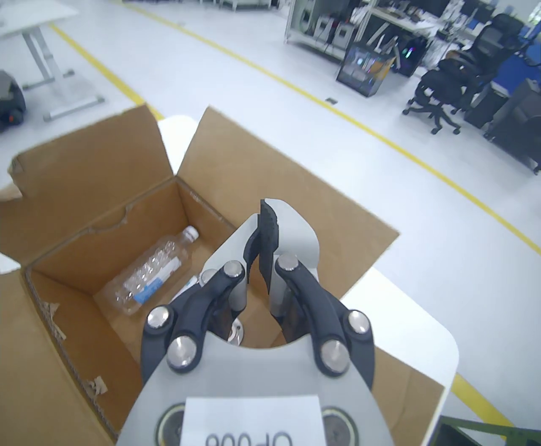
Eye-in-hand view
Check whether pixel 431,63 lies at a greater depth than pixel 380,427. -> yes
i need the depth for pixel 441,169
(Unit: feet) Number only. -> 6
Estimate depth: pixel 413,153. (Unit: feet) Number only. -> 6
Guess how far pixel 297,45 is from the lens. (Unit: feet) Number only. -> 10
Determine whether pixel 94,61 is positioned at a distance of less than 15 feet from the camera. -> yes
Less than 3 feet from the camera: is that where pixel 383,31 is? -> no
